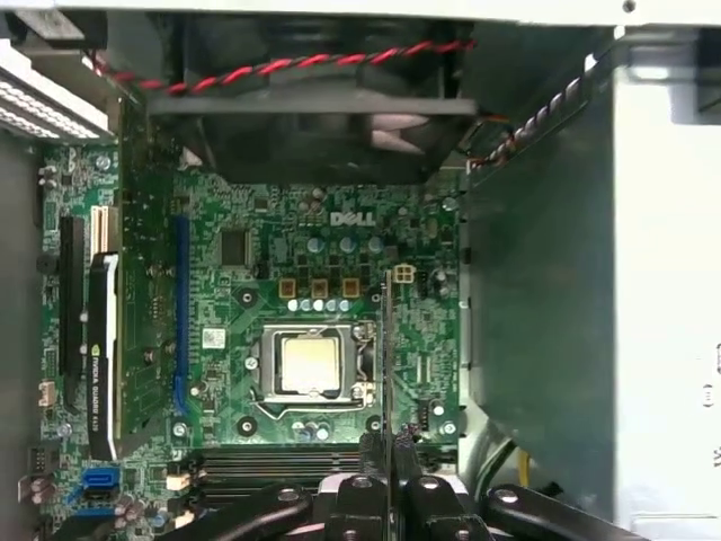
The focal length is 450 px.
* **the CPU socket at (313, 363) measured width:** 0.06 m
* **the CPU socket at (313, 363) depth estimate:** 0.26 m
